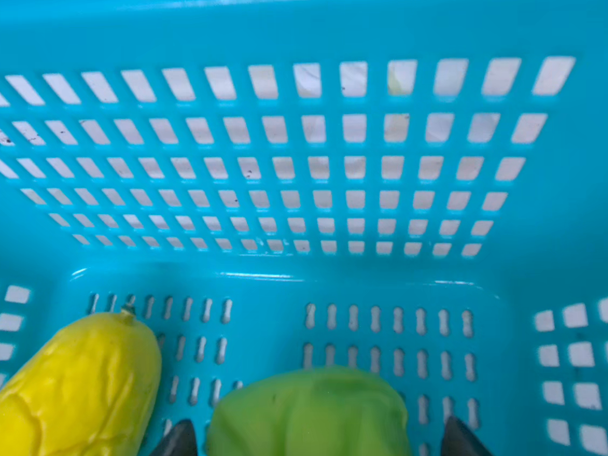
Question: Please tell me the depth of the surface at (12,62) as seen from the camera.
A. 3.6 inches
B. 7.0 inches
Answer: A

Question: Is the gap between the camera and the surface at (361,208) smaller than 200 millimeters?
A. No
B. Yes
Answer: B

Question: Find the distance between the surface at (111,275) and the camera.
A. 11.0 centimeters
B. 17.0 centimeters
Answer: B

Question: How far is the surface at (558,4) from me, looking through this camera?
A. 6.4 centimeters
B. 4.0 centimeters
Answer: A

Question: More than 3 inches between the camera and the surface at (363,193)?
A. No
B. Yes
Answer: B

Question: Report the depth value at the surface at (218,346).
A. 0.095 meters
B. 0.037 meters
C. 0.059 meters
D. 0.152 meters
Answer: D

